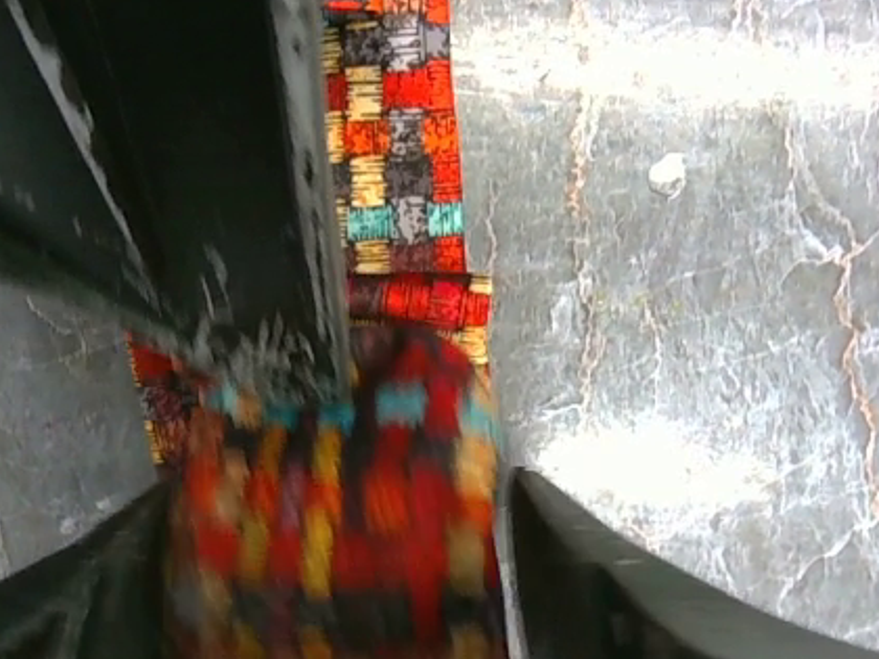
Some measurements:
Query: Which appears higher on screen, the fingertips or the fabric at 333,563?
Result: The fingertips are higher in the image.
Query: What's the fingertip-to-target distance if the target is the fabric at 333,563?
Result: 1.6 inches from the fingertips.
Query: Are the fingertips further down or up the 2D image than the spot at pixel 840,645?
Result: In the 2D image, the fingertips appear further up.
